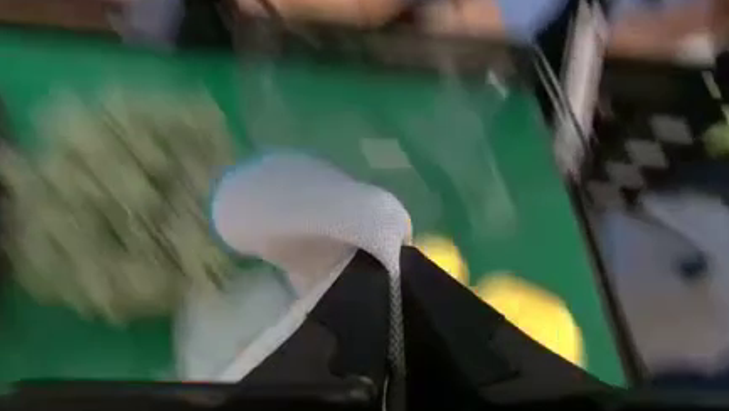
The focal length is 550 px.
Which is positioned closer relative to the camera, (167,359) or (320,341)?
(320,341)

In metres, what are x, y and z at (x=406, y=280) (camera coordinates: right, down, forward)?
(0.007, 0.012, 0.090)

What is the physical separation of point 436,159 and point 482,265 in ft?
0.365

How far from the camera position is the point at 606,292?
47.3 centimetres

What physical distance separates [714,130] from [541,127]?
238 mm

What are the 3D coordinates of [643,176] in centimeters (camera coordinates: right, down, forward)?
(35.4, -3.8, 71.9)

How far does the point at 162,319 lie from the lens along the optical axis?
382 mm

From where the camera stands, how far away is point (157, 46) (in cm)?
52.7

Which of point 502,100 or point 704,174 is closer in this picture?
point 502,100

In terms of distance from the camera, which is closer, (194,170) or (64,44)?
(194,170)

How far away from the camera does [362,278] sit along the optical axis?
9.0 centimetres

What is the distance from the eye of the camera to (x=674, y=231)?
1.498 metres

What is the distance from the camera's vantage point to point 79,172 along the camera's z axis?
289 mm

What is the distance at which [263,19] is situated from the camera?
54.9cm

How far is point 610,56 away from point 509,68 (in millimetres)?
126

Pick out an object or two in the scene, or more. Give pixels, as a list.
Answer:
- grey towel (342, 226)

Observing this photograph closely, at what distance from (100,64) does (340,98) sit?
23.6cm

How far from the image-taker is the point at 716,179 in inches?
39.72
